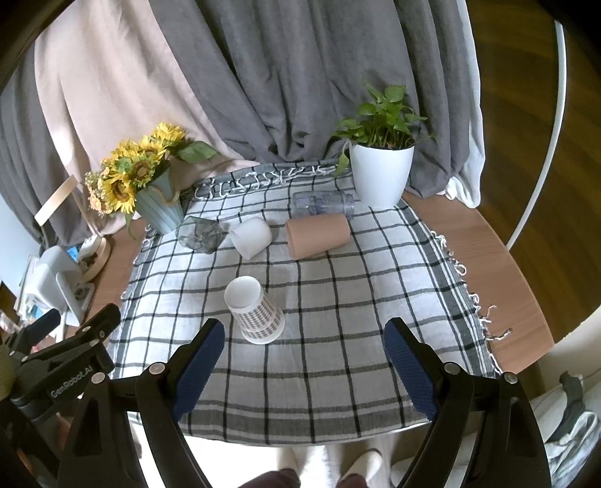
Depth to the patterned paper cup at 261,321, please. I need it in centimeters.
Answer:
29.7
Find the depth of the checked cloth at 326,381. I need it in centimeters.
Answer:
27.8
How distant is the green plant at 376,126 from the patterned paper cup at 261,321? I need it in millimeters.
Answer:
403
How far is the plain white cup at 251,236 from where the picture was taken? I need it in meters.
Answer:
0.408
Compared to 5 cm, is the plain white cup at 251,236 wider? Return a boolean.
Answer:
true
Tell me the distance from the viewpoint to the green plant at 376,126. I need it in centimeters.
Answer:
38.2
